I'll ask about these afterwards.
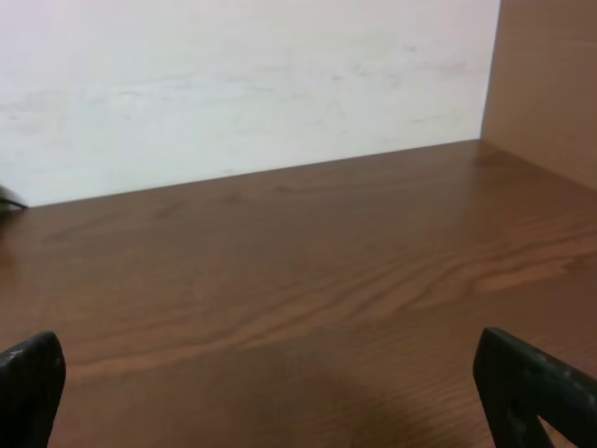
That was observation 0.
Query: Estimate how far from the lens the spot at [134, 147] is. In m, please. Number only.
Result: 0.544
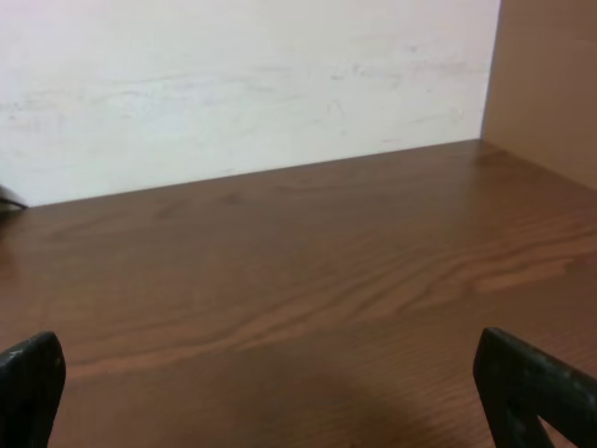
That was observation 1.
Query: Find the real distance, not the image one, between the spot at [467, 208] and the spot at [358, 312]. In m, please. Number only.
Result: 0.234
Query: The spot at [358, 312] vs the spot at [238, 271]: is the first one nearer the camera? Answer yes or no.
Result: Yes
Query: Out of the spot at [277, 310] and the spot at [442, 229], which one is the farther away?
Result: spot at [442, 229]
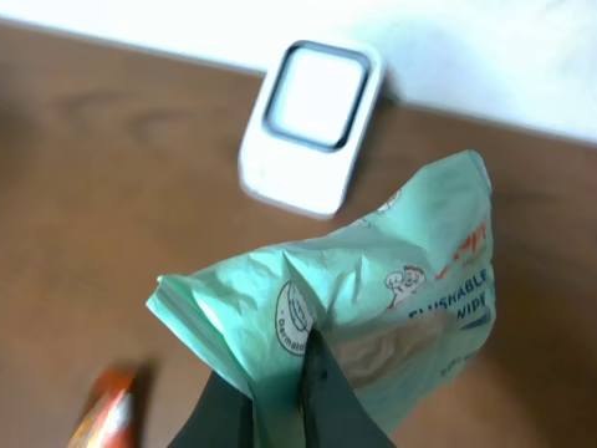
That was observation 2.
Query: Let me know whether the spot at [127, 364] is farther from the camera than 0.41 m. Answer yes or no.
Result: No
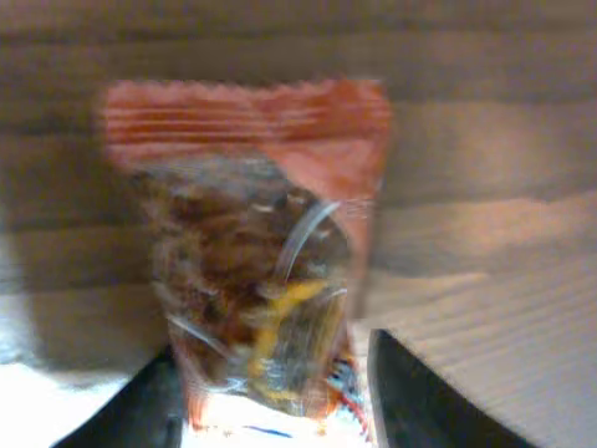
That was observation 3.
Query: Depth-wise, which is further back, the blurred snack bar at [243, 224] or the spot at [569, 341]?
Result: spot at [569, 341]
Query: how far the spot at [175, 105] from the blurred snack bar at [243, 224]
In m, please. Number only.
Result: 0.024
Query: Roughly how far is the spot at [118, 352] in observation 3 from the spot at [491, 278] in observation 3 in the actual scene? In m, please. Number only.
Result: 0.096
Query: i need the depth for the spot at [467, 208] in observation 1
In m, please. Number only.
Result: 0.501
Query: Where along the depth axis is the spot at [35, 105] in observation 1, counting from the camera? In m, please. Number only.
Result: 0.483
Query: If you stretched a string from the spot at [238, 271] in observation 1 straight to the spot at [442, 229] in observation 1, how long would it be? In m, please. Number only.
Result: 0.230
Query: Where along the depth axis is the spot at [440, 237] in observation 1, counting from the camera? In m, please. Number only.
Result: 0.447
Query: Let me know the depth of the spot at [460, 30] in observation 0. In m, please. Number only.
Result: 0.609
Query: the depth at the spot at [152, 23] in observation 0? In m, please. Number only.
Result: 0.483
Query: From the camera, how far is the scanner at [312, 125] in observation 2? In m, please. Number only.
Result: 0.309
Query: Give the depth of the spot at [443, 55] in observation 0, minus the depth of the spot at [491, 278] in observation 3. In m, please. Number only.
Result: 0.507
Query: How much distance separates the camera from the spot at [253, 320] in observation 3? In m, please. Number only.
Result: 0.079
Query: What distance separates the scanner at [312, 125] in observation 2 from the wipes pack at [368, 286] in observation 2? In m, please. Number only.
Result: 0.224
